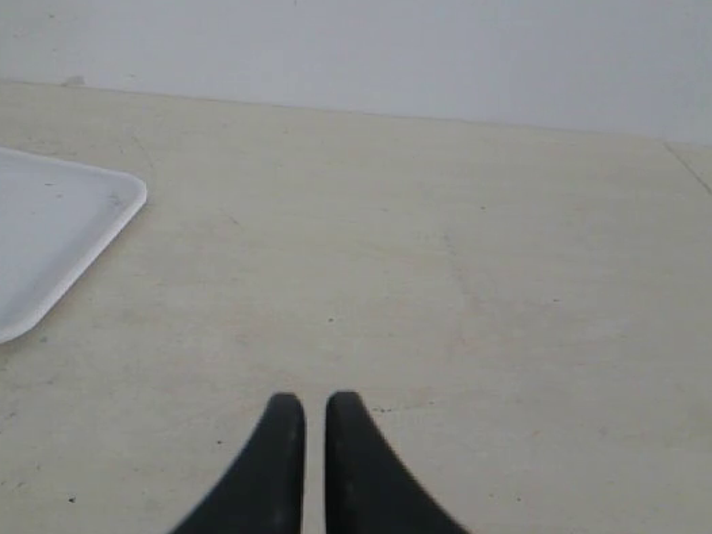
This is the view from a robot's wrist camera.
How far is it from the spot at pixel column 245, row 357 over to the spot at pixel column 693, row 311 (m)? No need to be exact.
0.29 m.
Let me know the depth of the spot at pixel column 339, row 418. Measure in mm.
104 mm.
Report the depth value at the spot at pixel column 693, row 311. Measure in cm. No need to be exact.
45 cm.
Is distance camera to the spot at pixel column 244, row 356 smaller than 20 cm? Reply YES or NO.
NO.
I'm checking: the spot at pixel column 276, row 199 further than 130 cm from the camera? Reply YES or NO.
NO.
